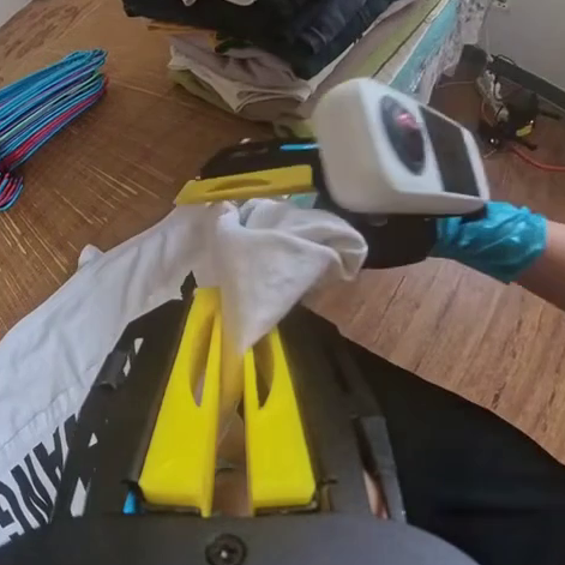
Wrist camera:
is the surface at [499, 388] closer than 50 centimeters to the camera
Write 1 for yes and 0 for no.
0
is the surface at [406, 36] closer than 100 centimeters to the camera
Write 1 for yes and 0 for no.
1
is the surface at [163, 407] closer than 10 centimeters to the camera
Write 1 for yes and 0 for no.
1
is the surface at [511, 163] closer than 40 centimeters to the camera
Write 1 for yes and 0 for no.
0
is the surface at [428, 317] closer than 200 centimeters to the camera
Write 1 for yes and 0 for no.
1
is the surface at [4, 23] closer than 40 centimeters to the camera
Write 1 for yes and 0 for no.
0
